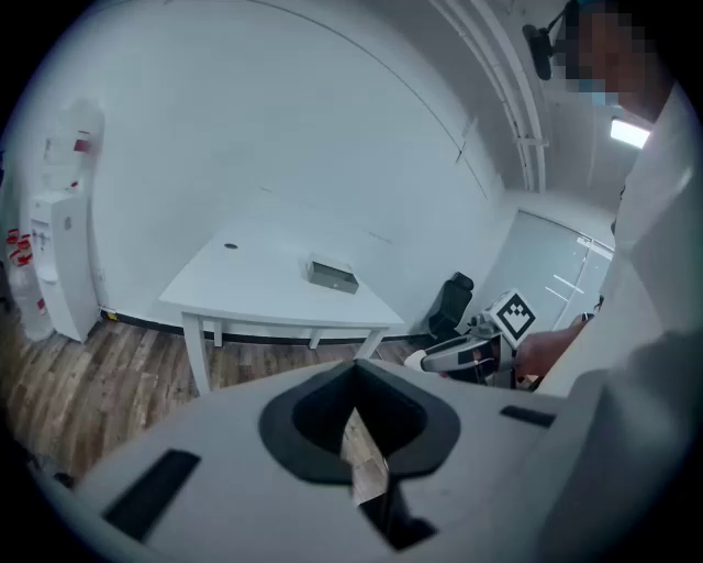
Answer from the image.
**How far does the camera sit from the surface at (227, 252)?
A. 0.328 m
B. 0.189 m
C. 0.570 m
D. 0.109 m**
C.

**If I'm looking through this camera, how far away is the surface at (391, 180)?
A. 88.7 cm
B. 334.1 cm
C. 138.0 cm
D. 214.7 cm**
A.

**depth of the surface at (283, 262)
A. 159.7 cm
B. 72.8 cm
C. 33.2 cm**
B.

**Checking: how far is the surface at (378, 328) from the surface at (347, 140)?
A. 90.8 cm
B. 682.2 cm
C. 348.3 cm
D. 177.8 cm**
A.

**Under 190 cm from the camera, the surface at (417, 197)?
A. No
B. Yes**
B.

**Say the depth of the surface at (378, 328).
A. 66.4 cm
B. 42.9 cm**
A.

